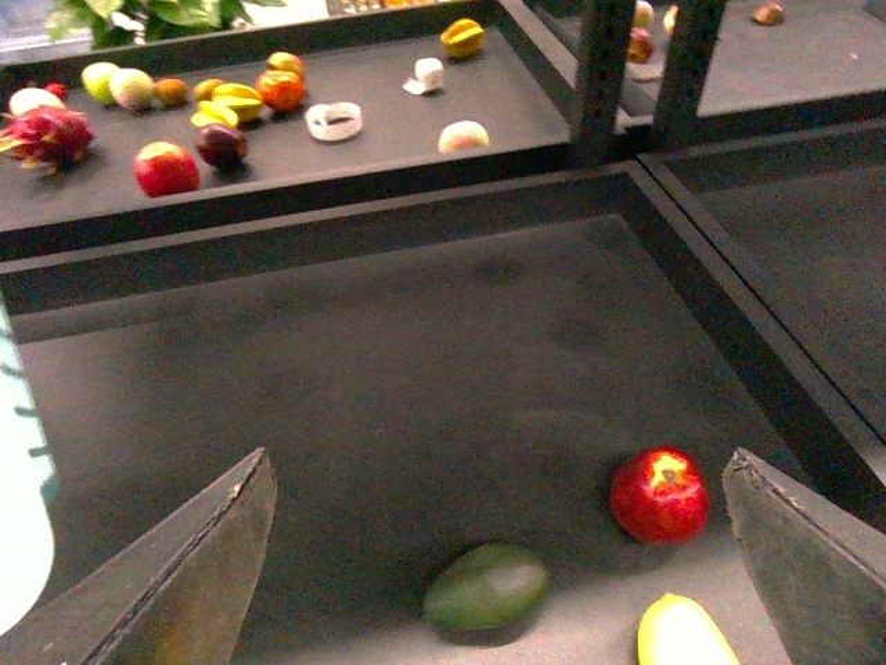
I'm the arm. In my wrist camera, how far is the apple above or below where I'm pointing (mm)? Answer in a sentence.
Relative to where the jaws point in the wrist view, the apple is 256 mm down.
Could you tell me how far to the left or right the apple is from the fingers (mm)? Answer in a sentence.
To line the gripper up with the apple, it needs to move 164 mm right.
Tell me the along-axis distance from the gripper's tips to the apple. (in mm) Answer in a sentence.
Counting only the direction the gripper points, the apple is ahead of the jaw tips by 240 mm.
